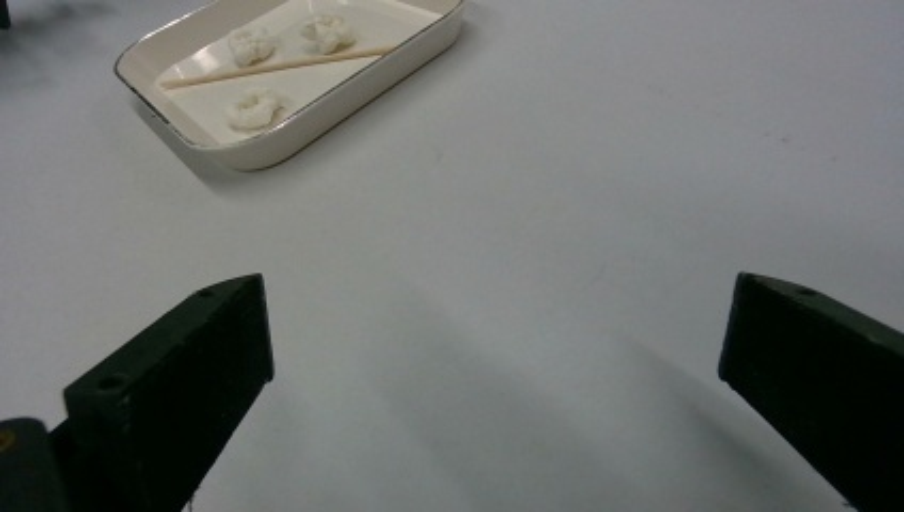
> How wide is the white puff seen at <252, 43> from the gripper's point of view? Round it.
2cm
> how far apart the tray seen at <201, 101> and the thin wooden skewer seen at <180, 82>
Round it.
3cm
